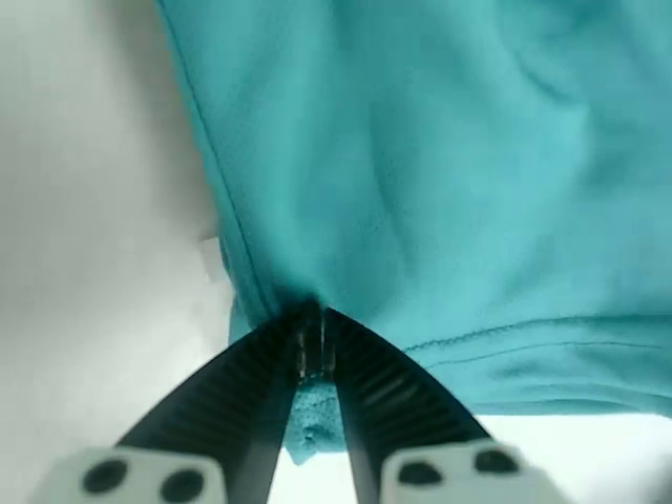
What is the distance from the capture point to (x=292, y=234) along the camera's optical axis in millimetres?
127

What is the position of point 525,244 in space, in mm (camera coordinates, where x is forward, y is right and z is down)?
(138, 52, -2)

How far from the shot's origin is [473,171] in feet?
0.42

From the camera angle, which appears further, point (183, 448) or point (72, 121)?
point (72, 121)

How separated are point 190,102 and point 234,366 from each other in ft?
0.21

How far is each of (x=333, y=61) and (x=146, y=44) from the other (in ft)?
0.15

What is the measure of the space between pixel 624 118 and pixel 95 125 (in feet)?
0.46

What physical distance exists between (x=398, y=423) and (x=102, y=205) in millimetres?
92

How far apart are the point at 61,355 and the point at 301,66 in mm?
102

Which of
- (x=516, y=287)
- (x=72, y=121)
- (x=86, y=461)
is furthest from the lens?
(x=516, y=287)

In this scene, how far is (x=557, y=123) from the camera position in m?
0.13

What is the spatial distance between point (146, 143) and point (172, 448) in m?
0.08

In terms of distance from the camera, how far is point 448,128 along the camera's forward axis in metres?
0.12

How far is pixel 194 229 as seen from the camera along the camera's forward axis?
0.419 feet

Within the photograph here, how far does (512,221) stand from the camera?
0.444ft

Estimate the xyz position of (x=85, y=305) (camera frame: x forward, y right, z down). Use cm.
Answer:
(13.0, -7.1, 1.4)

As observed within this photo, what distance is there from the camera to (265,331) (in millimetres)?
117

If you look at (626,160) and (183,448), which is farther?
(626,160)

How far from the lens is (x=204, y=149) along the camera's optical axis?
0.392 ft

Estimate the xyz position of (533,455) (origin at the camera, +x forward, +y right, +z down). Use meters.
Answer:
(0.160, 0.063, 0.068)

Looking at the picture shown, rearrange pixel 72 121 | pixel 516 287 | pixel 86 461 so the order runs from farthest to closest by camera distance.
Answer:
pixel 516 287 → pixel 72 121 → pixel 86 461

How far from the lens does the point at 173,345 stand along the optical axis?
0.14 m

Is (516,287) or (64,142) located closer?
(64,142)
